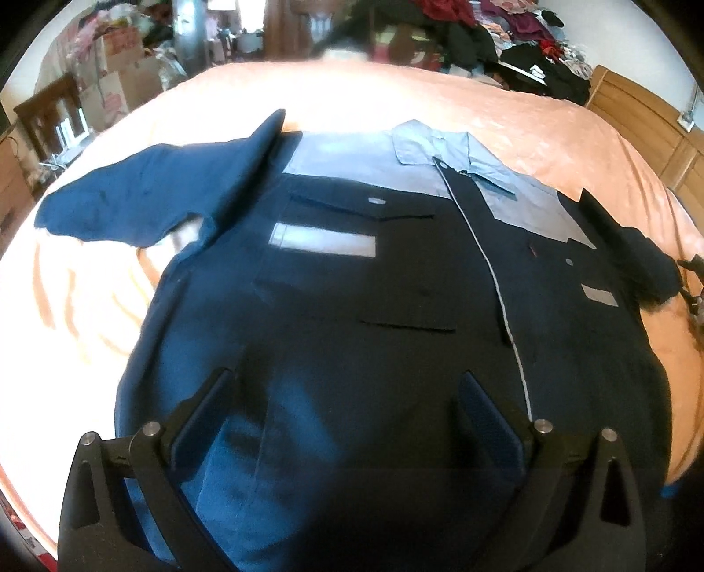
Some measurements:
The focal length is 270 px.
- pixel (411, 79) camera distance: 66.6 centimetres
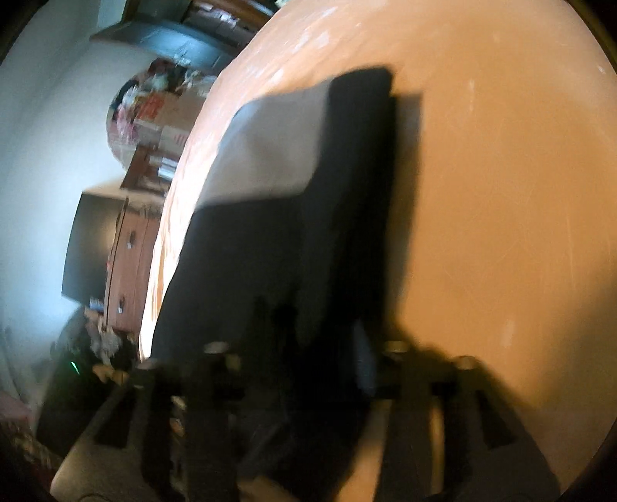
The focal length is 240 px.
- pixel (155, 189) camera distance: 164.0 centimetres
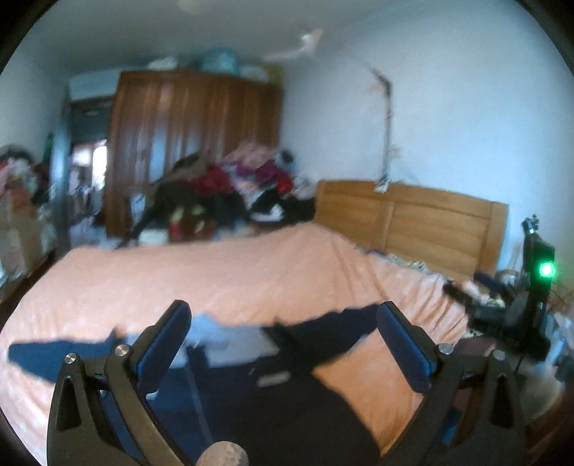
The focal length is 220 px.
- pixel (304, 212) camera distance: 185.1 centimetres
